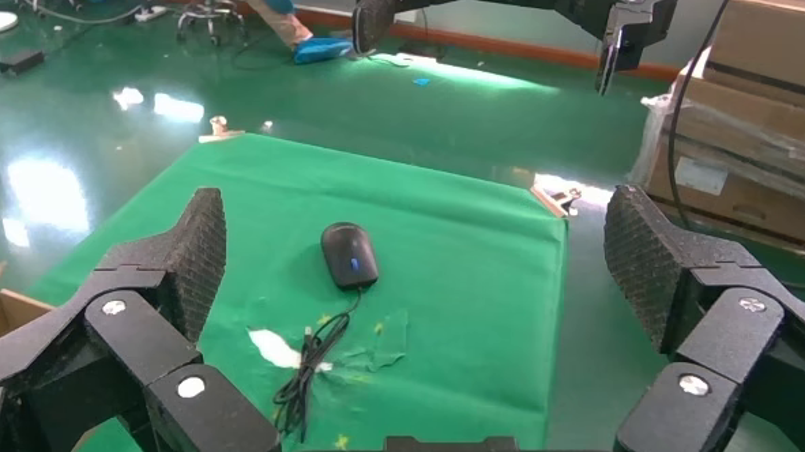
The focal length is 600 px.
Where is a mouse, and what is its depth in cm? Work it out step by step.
Pixel: (350, 255)
Edges: (325, 263), (373, 247)
Apparent size = √((373 − 325)² + (263 − 247)²) = 51 px
Physical size ≈ 6.5 cm
Distance = focal length × physical size / apparent size = 600 × 6.5 / 51 = 76.5 cm
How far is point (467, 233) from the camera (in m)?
0.829
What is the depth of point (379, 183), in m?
0.926
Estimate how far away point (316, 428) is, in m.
0.571
